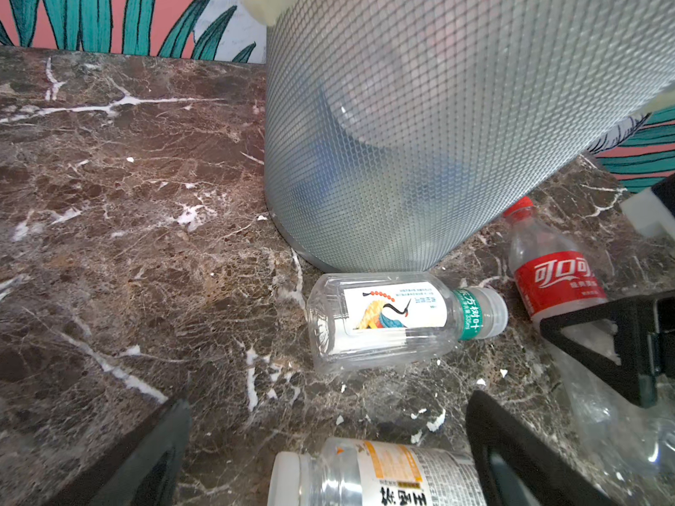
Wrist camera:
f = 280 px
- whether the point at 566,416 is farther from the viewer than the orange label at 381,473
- yes
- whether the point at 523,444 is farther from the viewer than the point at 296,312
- no
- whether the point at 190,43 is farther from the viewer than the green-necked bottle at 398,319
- yes
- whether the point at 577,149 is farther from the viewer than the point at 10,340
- no
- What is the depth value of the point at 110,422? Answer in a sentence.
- The point at 110,422 sits 172 millimeters from the camera.
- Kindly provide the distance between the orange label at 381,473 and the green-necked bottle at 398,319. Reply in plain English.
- Straight-line distance, the orange label at 381,473 to the green-necked bottle at 398,319: 80 millimeters.
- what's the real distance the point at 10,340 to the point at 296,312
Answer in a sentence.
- A straight line from the point at 10,340 to the point at 296,312 would be 187 millimeters long.
